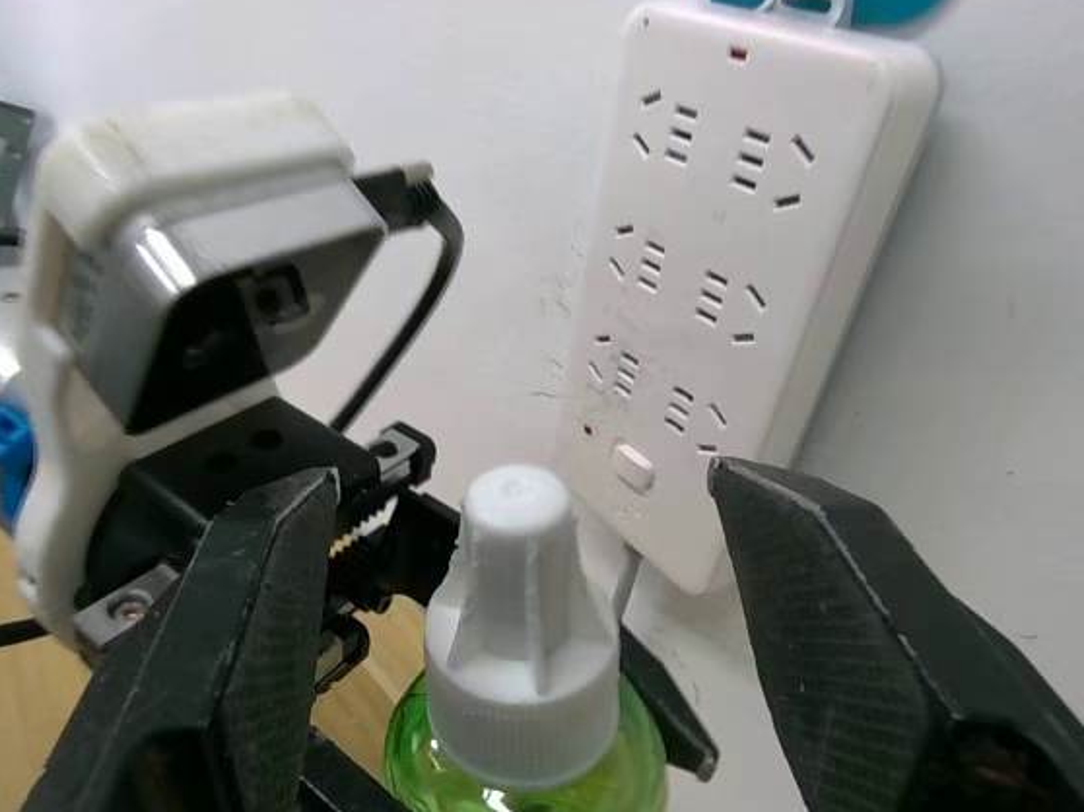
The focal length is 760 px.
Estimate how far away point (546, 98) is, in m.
0.30
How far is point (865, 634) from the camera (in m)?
0.07
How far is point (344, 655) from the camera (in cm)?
16.0
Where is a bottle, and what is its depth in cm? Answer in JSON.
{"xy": [525, 750], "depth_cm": 11.2}
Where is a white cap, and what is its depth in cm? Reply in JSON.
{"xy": [521, 636], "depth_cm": 10.9}
